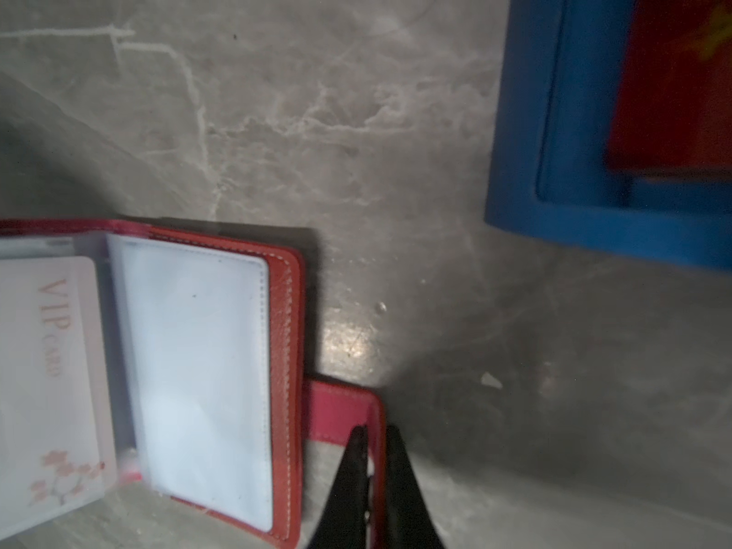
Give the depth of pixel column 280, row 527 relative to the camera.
About 11.2 centimeters

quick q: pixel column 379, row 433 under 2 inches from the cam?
No

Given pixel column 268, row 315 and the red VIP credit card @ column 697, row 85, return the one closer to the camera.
The red VIP credit card @ column 697, row 85

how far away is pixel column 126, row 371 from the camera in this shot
About 11.1 centimeters

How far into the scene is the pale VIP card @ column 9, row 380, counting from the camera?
About 8.7 centimeters

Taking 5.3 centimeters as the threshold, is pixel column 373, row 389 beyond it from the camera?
Yes

